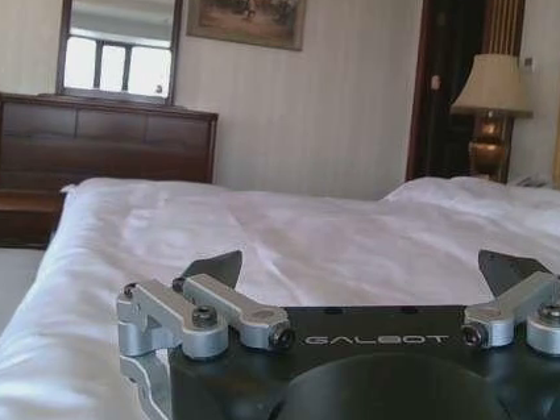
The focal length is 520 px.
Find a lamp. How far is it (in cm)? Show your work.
Location: (493, 92)
Endpoints: (469, 157), (516, 57)
Span in pixels = sqrt((516 - 469)^2 + (157 - 57)^2) = 110 px
Actual span: about 58.7 cm
Depth = focal length * actual span / span in pixels = 520 * 58.7 / 110 = 277.5 cm
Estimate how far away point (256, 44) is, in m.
3.61
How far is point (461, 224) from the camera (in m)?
1.30
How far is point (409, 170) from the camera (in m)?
4.03
